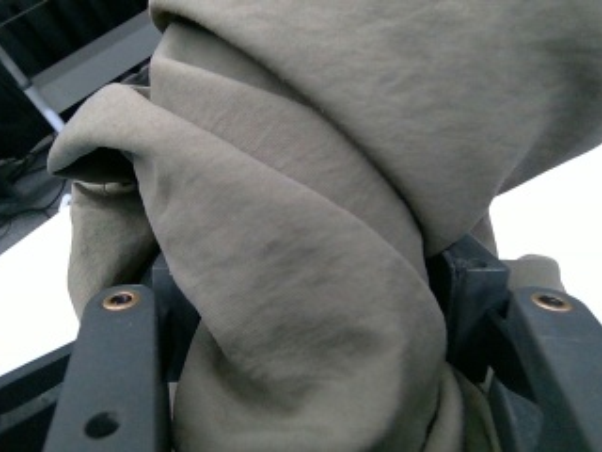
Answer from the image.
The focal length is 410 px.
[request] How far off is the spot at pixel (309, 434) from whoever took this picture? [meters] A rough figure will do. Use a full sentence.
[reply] The spot at pixel (309, 434) is at a depth of 0.06 meters.
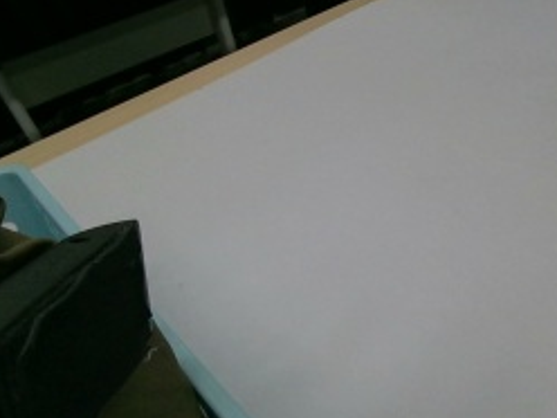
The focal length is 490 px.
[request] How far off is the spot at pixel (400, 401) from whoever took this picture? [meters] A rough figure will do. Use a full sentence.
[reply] The spot at pixel (400, 401) is at a depth of 0.21 meters.
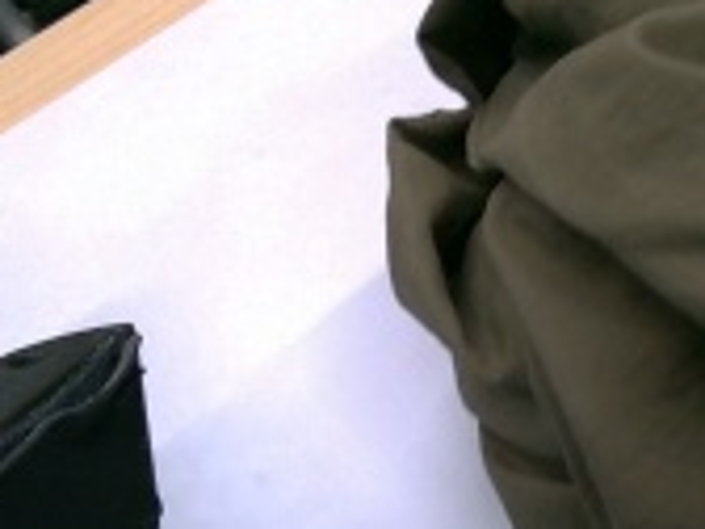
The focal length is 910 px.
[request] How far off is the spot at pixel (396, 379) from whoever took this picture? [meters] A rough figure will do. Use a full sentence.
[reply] The spot at pixel (396, 379) is at a depth of 0.27 meters.
